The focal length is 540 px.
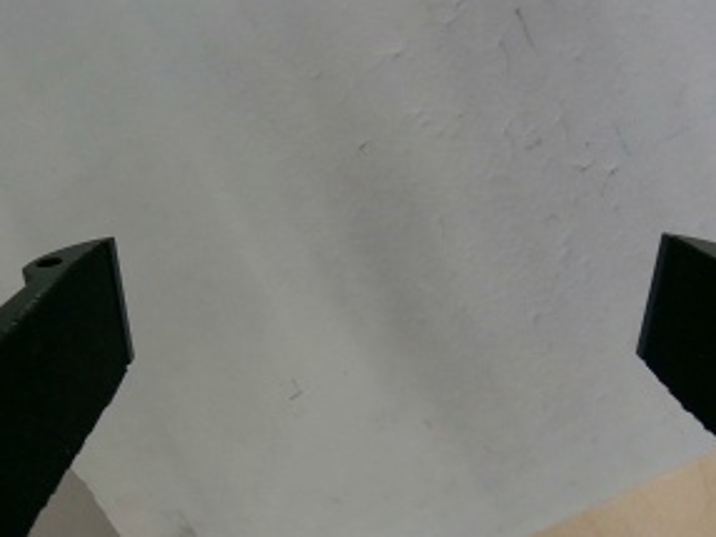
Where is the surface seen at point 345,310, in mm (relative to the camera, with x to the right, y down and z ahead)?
(-5, 16, 206)

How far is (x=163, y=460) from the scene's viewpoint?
0.22 metres

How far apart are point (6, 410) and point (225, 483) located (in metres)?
0.17

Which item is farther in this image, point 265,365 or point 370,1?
point 265,365

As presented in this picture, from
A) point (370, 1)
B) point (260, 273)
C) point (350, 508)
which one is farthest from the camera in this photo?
point (350, 508)

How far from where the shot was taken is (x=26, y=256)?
198mm

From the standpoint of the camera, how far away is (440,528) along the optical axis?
0.23 m

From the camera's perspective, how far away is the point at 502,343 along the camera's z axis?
211 millimetres

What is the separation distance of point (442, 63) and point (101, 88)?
12.0 cm

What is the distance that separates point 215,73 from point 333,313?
0.316 feet

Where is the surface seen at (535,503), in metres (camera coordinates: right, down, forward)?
(0.072, 0.096, 0.227)

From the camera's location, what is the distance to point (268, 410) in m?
0.21

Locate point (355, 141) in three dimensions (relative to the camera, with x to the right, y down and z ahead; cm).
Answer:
(-0.1, -4.5, 19.2)

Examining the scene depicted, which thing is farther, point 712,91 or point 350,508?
point 350,508

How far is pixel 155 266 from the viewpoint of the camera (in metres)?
0.20

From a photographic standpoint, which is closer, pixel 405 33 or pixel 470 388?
pixel 405 33

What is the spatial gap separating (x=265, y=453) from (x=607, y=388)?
137 mm

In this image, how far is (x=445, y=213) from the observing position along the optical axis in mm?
199

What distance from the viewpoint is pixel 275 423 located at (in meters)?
0.22

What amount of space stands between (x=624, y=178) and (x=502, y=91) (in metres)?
0.05

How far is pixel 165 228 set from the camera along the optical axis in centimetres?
19.7

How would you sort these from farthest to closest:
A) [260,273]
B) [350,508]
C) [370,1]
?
[350,508]
[260,273]
[370,1]
